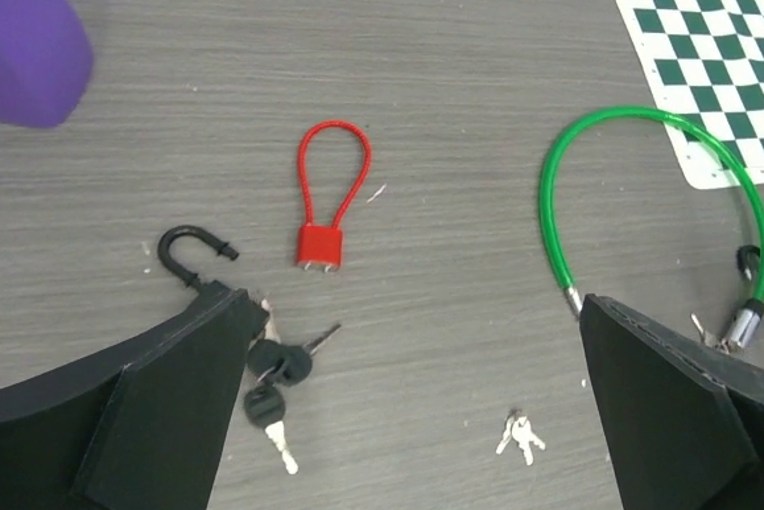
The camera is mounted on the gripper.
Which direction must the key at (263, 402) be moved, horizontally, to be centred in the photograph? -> right
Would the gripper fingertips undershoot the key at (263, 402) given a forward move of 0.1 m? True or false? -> false
